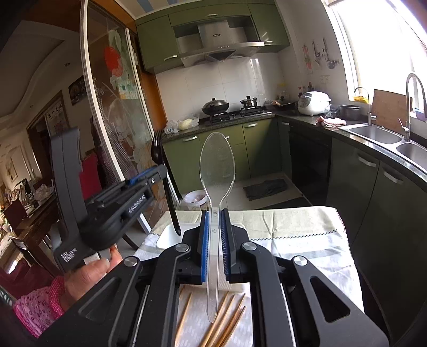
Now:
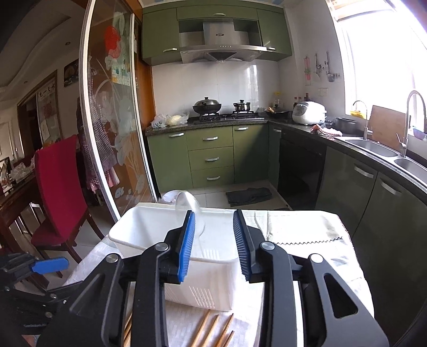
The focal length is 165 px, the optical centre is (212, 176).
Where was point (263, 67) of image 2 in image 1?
[264, 60]
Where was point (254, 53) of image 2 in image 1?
[253, 48]
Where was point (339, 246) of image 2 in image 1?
[334, 238]
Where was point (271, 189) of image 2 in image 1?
[286, 180]
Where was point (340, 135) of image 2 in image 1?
[344, 124]
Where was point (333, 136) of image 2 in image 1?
[338, 126]
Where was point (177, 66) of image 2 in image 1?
[180, 71]
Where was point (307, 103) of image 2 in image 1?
[311, 94]
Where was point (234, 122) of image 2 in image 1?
[243, 120]
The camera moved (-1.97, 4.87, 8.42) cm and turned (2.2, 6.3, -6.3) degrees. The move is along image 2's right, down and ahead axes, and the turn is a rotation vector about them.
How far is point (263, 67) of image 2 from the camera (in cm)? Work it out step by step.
Same point in image 1: (264, 60)
Lens distortion: too large to triangulate
Estimated depth ≈ 182.0 cm
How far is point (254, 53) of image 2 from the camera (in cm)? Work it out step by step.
Same point in image 1: (253, 48)
Lens distortion: too large to triangulate
Estimated depth ≈ 143.7 cm
